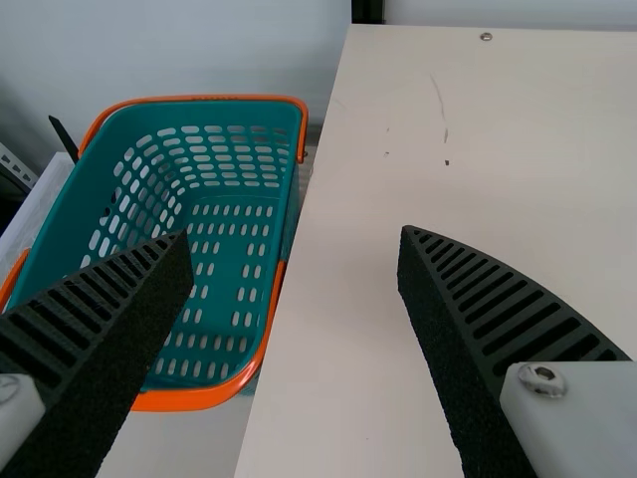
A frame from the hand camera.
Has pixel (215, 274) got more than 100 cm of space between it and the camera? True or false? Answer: false
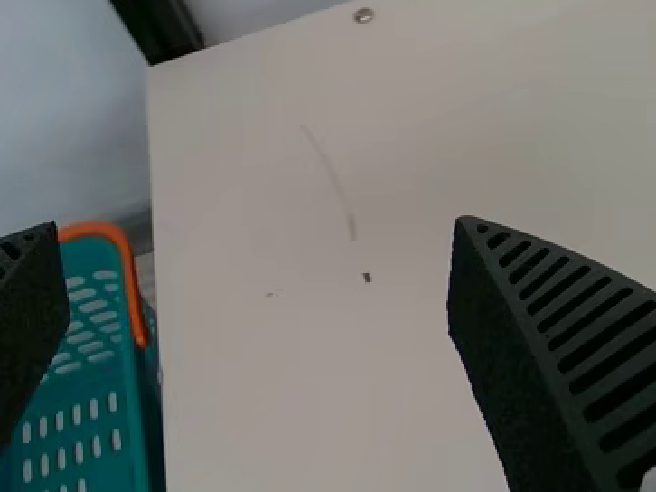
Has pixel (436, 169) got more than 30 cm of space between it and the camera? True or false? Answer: true
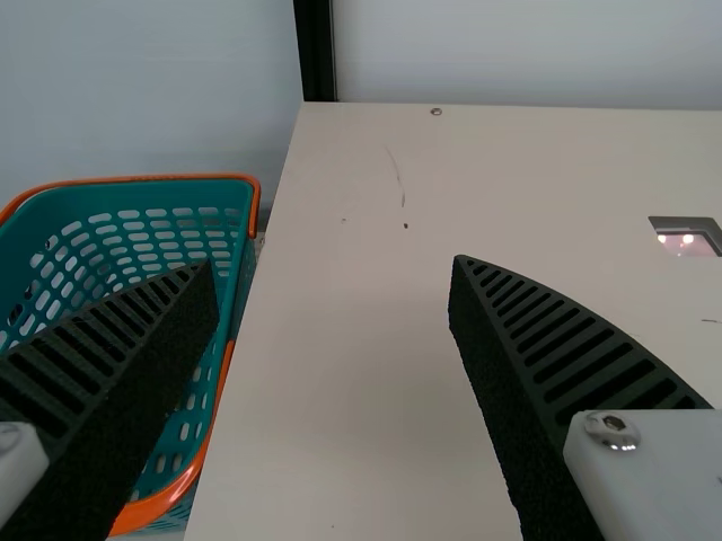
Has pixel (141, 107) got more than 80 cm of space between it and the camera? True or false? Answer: false
